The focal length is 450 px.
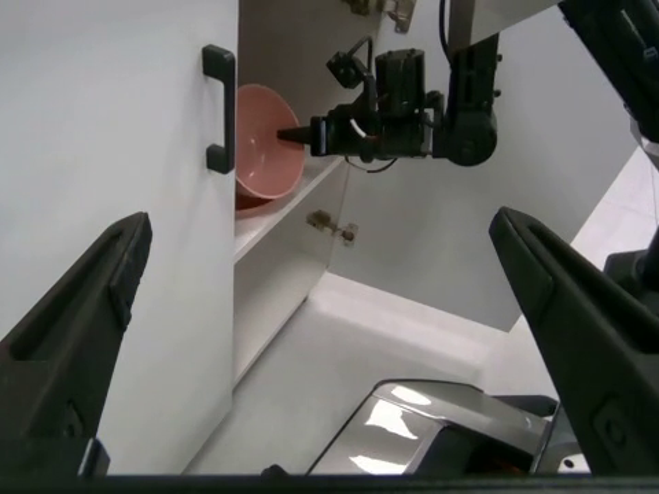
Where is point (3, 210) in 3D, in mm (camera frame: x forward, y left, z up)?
(209, 160, 18)

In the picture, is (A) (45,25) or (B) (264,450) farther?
(B) (264,450)

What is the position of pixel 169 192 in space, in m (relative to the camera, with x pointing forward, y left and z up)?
(0.330, 0.120, 0.041)

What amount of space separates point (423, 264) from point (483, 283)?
118 mm

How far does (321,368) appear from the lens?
3.049 ft

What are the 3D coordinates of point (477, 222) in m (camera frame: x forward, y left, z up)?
(0.822, -0.259, 0.042)

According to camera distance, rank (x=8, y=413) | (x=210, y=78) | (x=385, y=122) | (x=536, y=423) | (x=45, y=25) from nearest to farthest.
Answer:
(x=8, y=413)
(x=45, y=25)
(x=210, y=78)
(x=385, y=122)
(x=536, y=423)

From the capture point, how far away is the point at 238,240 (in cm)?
56.9

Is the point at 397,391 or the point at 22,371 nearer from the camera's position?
the point at 22,371

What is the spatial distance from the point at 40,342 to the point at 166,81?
0.241 m

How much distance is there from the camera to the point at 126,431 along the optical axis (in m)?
0.420

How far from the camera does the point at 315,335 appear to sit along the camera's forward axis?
39.14 inches

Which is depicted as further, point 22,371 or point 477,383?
point 477,383

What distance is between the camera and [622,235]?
1.526m

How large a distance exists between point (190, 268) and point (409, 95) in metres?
0.302

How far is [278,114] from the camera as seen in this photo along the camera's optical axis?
617 mm

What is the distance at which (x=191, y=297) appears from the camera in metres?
0.434

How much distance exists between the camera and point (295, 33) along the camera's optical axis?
740 millimetres

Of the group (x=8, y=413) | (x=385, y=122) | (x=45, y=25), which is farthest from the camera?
(x=385, y=122)

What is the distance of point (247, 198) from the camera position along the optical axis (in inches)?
23.32

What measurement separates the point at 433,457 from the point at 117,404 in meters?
0.417

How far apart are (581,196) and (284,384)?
0.616m

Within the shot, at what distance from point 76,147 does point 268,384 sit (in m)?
0.721
